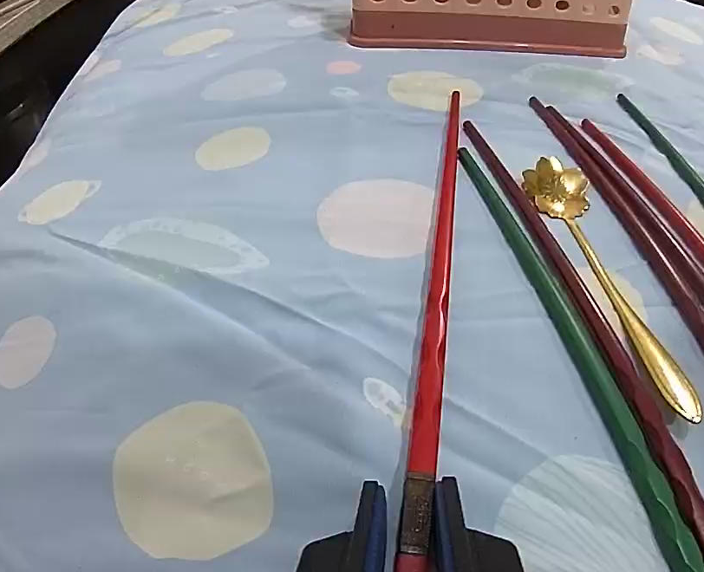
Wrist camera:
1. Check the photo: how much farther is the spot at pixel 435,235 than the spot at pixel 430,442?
5.5 cm
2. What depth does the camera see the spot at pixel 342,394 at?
14.3 cm
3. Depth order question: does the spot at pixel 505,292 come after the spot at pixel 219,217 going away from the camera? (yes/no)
no
